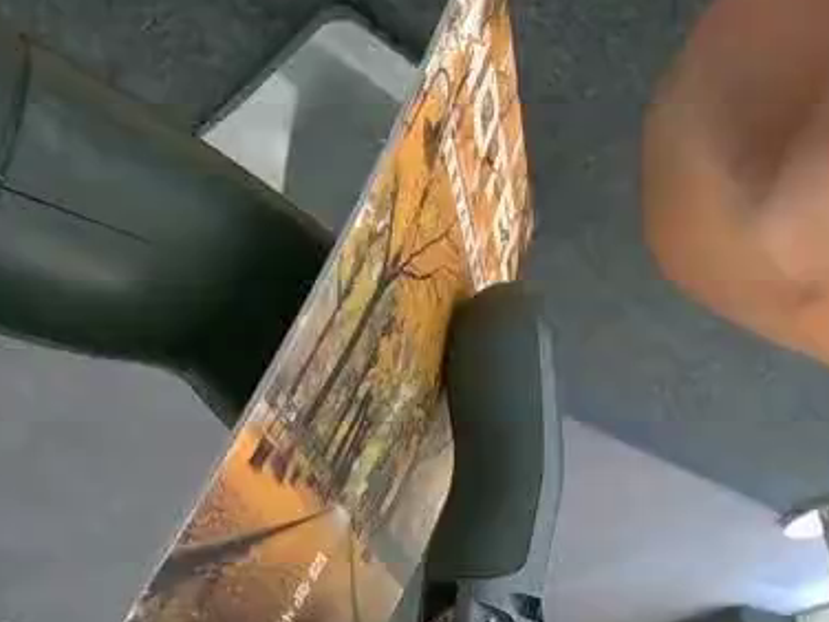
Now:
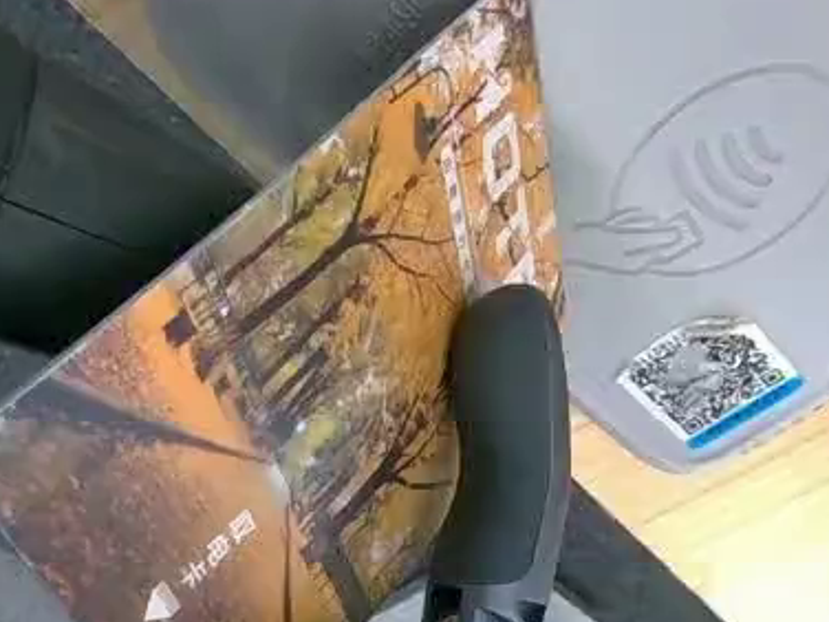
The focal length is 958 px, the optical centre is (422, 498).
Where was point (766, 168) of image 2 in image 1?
out of view
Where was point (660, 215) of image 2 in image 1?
out of view
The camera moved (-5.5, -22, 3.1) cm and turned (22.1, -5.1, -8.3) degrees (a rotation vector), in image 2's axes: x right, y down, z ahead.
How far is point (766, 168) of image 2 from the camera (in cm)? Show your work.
In image 1: out of view, so can't triangulate
Estimated depth ≈ 12.6 cm
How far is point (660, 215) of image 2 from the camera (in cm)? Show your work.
In image 1: out of view, so can't triangulate
Estimated depth ≈ 13.1 cm
